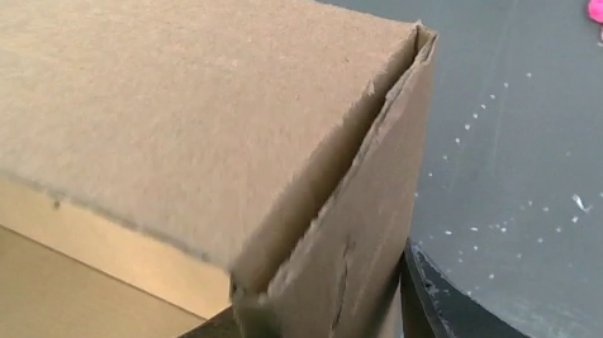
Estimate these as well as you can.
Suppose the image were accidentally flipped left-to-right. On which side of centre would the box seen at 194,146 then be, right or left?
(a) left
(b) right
b
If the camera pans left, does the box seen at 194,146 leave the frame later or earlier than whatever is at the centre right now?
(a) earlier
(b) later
b
